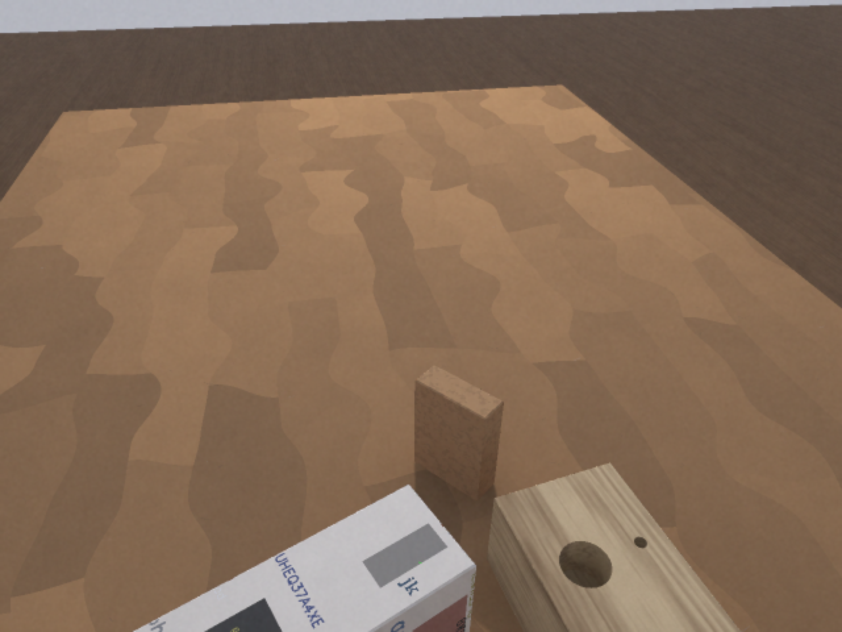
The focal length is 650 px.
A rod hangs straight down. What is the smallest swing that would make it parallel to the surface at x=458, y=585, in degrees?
1°.

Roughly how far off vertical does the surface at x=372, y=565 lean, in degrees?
90°.

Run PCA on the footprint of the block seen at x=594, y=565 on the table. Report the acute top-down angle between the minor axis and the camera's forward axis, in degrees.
70°.

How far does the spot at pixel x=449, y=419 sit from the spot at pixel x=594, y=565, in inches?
4.3 in.

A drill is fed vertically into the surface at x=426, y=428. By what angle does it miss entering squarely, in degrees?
90°.

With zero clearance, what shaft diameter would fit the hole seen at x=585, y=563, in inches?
1.0 in.

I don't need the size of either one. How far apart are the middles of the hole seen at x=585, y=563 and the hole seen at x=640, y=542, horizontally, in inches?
1.2 in.

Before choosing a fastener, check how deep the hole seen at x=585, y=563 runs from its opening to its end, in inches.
0.9 in.

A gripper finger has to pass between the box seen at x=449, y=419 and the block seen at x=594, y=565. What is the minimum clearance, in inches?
1.5 in.

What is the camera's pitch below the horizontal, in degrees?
36°.

